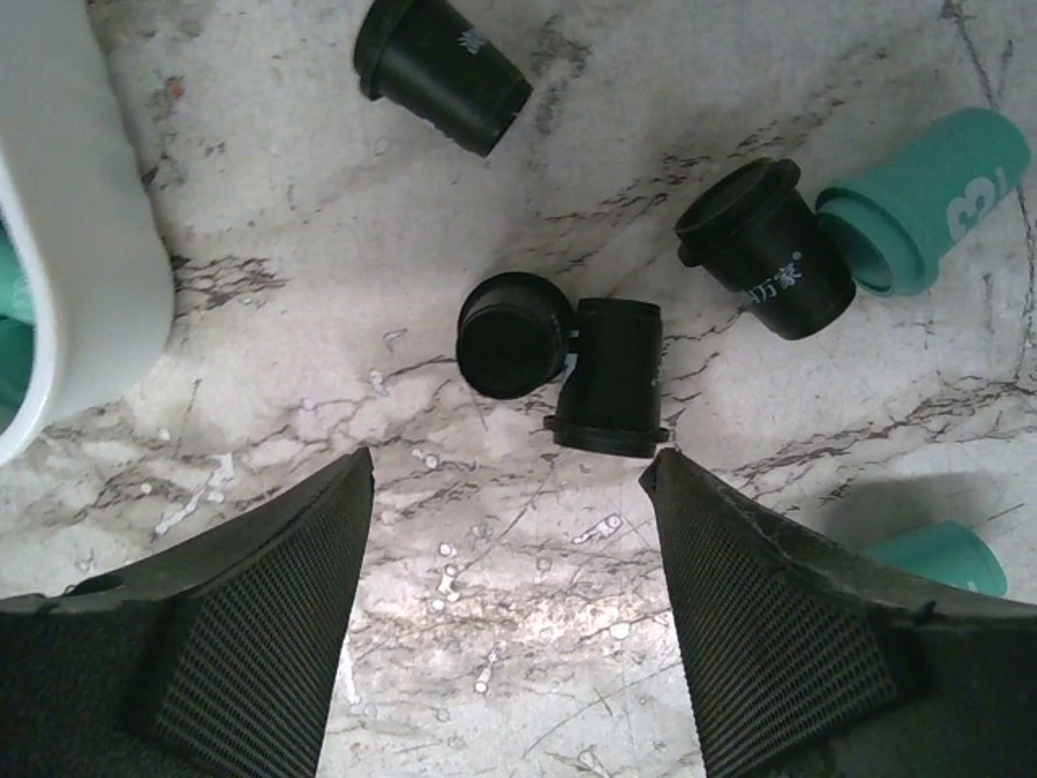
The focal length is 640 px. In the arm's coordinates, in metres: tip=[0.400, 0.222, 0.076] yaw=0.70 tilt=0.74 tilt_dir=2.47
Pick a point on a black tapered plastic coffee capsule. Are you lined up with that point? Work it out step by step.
Black tapered plastic coffee capsule: pixel (418, 55)
Spot straight below the gripper: (538, 419)
Gap right in the picture ≈ -0.026 m
Gap up in the picture ≈ 0.101 m
Picture right, in the arm's axes = (cos(yaw), sin(yaw)) = (cos(0.70), sin(0.70)) = (0.765, 0.644)
Picture up, in the arm's axes = (-sin(yaw), cos(yaw)) = (-0.644, 0.765)
Move = gap right × picture right + gap up × picture up = -0.026 × (0.765, 0.644) + 0.101 × (-0.644, 0.765) = (-0.085, 0.061) m
Target = tip + move = (0.400, 0.222) + (-0.085, 0.061) = (0.315, 0.283) m
Distance to move = √((-0.085)² + 0.061²) = 0.105 m
Lined up (within 0.02 m)? 0.105 ≥ 0.02, so no
